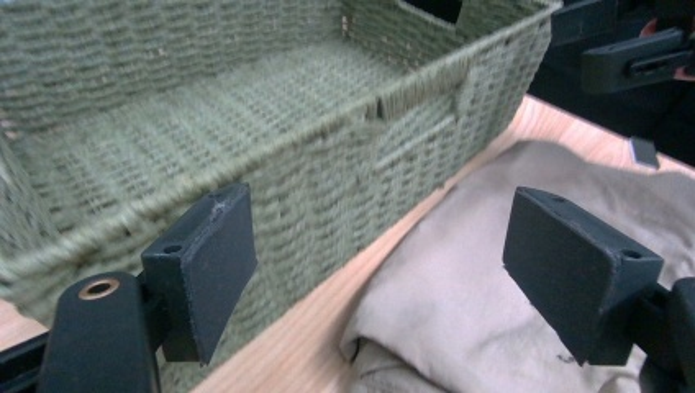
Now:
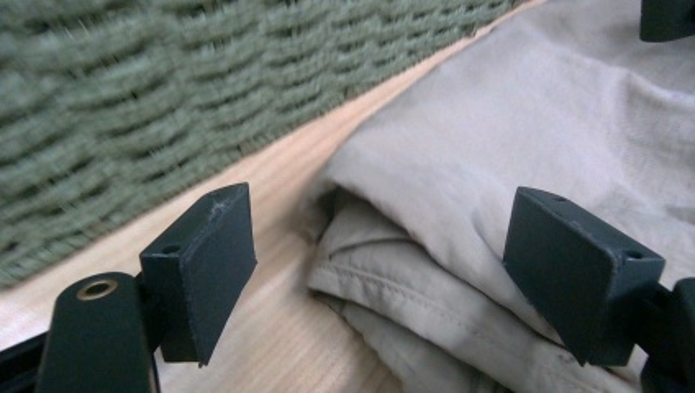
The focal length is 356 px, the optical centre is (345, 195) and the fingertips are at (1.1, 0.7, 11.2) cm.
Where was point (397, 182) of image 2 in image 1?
[397, 325]
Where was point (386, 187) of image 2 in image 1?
[391, 333]
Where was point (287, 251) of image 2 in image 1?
[331, 369]
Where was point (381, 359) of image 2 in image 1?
out of view
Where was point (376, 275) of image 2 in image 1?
[388, 388]
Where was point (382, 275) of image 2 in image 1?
[392, 388]
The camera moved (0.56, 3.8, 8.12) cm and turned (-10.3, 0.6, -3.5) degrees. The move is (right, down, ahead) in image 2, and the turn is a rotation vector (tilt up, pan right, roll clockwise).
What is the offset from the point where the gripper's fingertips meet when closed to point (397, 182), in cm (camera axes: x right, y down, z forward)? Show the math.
Match in image 1: (397, 325)
Lens distortion: small
With the camera's turn undone = (397, 325) rotated by (10.3, -0.6, 3.5) degrees = (385, 259)
Shift in y = 259 - 182 = 77 px
Pixels from centre = 259 - 195 = 64 px
Depth = (focal length * move down - pixels from centre * move ahead) / shift = (356 * 3.8 - 64 * 8.12) / 77 = (1352.8 - 519.68) / 77 = 833.12 / 77 = 10.8 cm
Right of the camera = (x - centre x) * depth / focal length = (397 - 345) * 10.8 / 356 = 1.6 cm
Down from the camera = (y - centre y) * depth / focal length = (182 - 195) * 10.8 / 356 = -0.4 cm
Offset = (right, down, depth) - fingertips = (1.6, -0.4, 10.8) - (1.1, 0.7, 11.2) = (0.5, -1.1, -0.4) cm
If I closed now, would that point be between the fingertips? maybe
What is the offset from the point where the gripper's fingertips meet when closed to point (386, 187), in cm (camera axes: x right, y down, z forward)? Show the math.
Match in image 1: (391, 333)
Lens distortion: small
With the camera's turn undone = (391, 333) rotated by (10.3, -0.6, 3.5) degrees = (379, 266)
Shift in y = 266 - 187 = 79 px
Pixels from centre = 266 - 195 = 71 px
Depth = (focal length * move down - pixels from centre * move ahead) / shift = (356 * 3.8 - 71 * 8.12) / 79 = (1352.8 - 576.52) / 79 = 776.28 / 79 = 9.8 cm
Right of the camera = (x - centre x) * depth / focal length = (386 - 345) * 9.8 / 356 = 1.1 cm
Down from the camera = (y - centre y) * depth / focal length = (187 - 195) * 9.8 / 356 = -0.2 cm
Offset = (right, down, depth) - fingertips = (1.1, -0.2, 9.8) - (1.1, 0.7, 11.2) = (0.0, -0.9, -1.4) cm
If I closed now, would that point be between the fingertips? maybe
